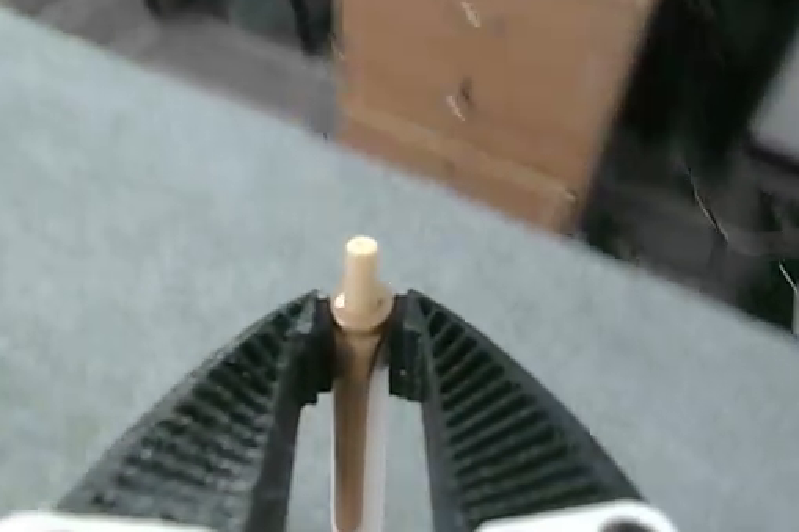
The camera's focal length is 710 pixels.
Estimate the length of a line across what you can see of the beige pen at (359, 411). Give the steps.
Physical size ≈ 1.1 cm
Edge pixels: (333, 411), (385, 411)
Size in the image = 385 − 333 = 52 px
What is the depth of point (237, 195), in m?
0.528
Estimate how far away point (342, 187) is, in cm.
54.3
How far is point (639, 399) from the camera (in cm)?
43.9
